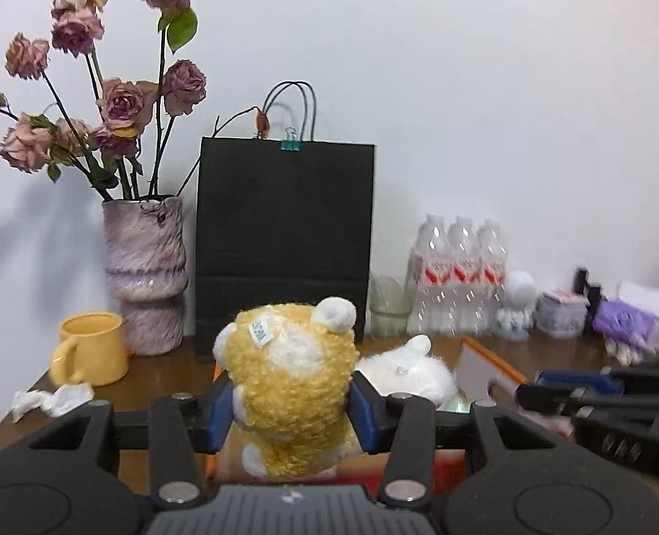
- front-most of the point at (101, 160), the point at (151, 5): the point at (151, 5)
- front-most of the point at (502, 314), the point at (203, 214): the point at (203, 214)
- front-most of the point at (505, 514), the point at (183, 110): the point at (505, 514)
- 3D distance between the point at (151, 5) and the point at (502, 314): 77.7 cm
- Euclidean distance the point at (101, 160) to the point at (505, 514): 61.2 cm
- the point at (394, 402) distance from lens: 10.5 cm
